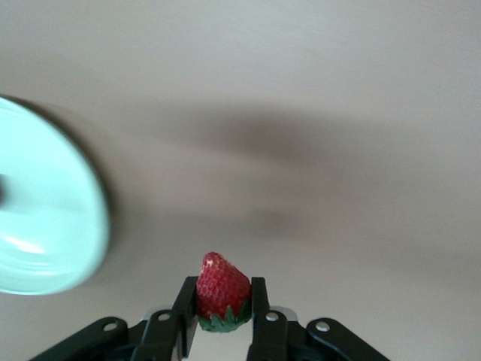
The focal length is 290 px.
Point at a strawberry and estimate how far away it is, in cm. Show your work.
Pixel: (223, 288)
Edges: (224, 258), (224, 332)
Size in the image = 332 - 258 = 74 px
Physical size ~ 3.4 cm
Distance from the camera = focal length * physical size / size in the image = 290 * 3.4 / 74 = 13.3 cm
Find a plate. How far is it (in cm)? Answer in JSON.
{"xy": [45, 226], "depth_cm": 28.4}
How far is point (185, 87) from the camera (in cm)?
23.2
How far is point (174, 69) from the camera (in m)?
0.23
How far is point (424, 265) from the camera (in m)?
0.28
